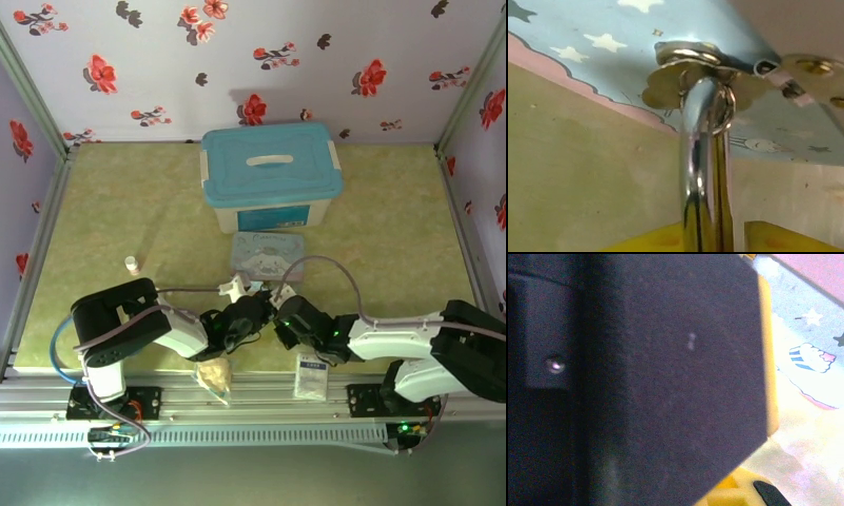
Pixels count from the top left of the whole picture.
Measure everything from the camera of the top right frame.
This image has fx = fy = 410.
The padlock at (703,202) is at a depth of 0.065 meters.
The range from the camera to the spot at pixel (523,109) is 0.092 meters.
Of the spot at pixel (704,72) and the spot at pixel (534,177), the shallower in depth is the spot at pixel (704,72).
The estimated depth of the spot at pixel (704,246) from the camera is 0.066 meters.
The distance between the lens and the spot at pixel (670,226) is 0.088 meters.
The spot at pixel (581,52) lies at roughly 0.075 meters from the camera.
From the lens, the spot at pixel (799,236) is about 0.081 meters away.
